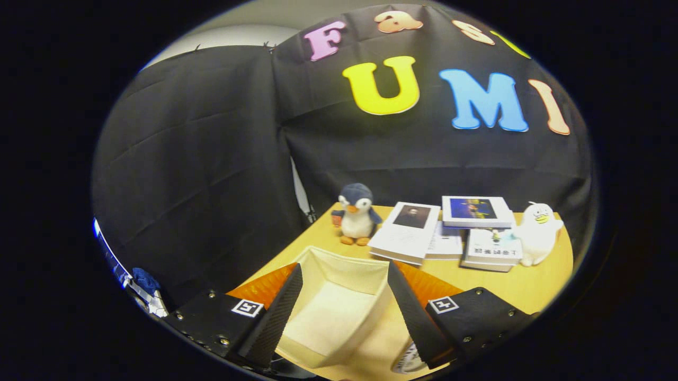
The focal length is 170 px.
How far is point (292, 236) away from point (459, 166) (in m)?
1.122

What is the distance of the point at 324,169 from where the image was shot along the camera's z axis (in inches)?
39.70

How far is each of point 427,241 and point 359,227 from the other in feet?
0.744

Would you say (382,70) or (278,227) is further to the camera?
(278,227)

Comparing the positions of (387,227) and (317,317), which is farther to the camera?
(387,227)

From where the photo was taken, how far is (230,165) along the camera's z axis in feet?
2.451

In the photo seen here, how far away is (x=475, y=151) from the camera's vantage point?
1.769ft

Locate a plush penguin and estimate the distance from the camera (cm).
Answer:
(356, 214), 55.2 cm

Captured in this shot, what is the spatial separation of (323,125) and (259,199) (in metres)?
0.601

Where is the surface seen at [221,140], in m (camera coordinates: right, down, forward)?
(-0.617, -0.329, 0.673)

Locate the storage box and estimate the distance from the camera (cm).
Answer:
(339, 270), 36.5 cm

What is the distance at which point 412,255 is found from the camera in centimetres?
39.8

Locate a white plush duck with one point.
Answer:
(539, 233)

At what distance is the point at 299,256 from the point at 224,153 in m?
0.736

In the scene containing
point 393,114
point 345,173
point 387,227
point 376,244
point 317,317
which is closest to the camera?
point 317,317

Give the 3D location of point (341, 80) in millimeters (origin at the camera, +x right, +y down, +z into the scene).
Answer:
(-11, -659, 667)

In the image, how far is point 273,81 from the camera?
0.809 metres

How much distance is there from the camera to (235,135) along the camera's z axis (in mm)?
732

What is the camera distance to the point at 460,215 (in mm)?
451

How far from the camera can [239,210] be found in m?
0.828
